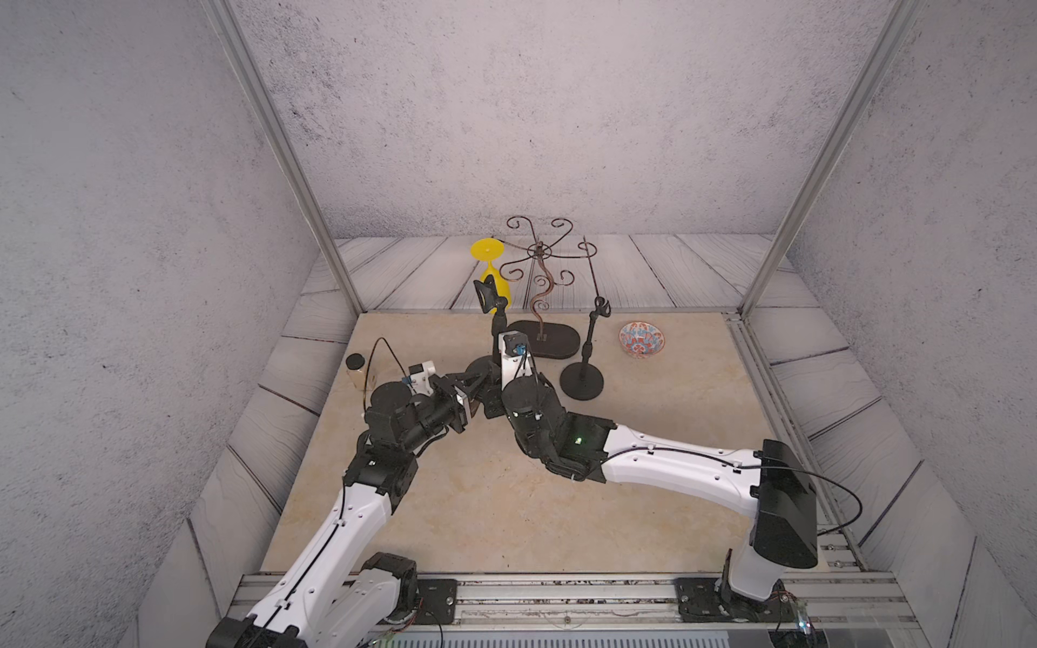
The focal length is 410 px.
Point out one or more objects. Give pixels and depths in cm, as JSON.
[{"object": "black microphone stand pole", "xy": [600, 304], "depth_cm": 92.4}, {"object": "scrolled wire holder", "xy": [541, 252], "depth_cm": 92.0}, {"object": "spice jar black lid", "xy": [355, 360], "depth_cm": 100.1}, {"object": "aluminium front rail", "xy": [485, 602], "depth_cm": 75.7}]
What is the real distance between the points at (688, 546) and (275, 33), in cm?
125.0
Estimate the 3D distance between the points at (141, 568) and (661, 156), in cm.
117.7
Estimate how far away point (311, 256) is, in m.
1.029
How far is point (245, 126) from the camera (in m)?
0.793
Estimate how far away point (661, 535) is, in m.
0.824
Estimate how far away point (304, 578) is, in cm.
44.2
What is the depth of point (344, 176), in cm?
95.3
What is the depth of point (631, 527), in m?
0.837
